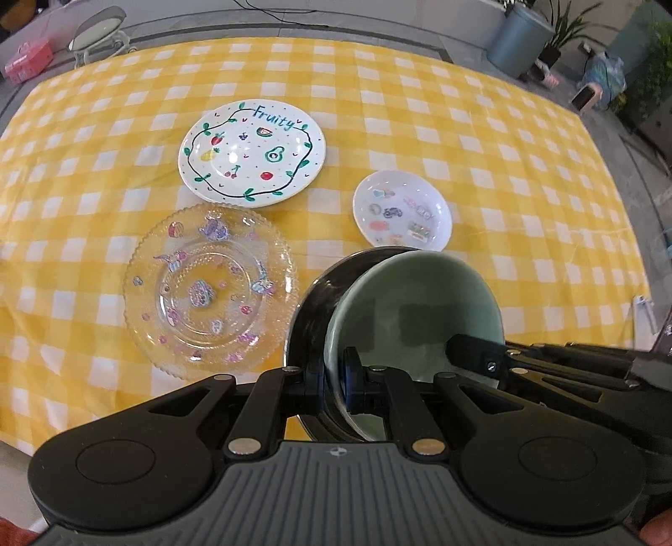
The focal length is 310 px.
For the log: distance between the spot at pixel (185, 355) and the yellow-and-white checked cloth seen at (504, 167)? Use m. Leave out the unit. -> 0.412
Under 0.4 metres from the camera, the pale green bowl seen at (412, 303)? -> Yes.
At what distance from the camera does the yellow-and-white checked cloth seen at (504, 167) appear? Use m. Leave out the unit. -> 0.348
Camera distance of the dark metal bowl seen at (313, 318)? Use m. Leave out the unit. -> 0.150
